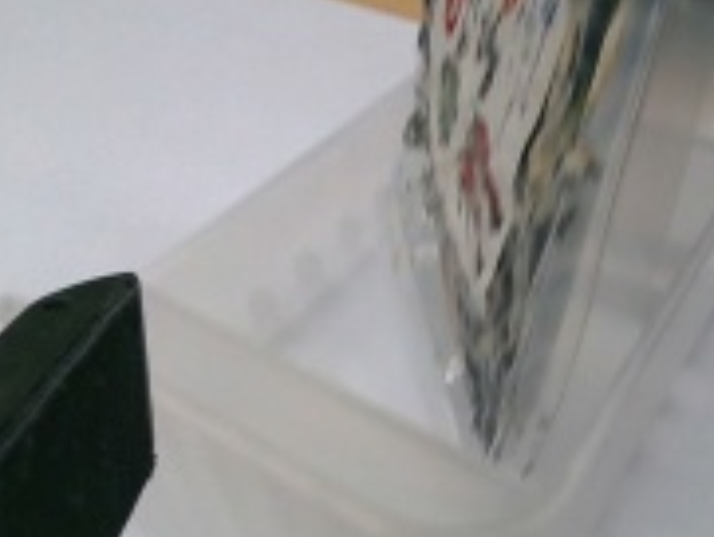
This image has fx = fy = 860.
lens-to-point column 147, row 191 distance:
37 cm.
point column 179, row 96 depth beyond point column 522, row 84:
26 cm.
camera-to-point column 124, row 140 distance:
41 cm.
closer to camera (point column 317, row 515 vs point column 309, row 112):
Point column 317, row 515.
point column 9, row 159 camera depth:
40 cm.
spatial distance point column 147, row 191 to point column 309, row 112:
9 cm.
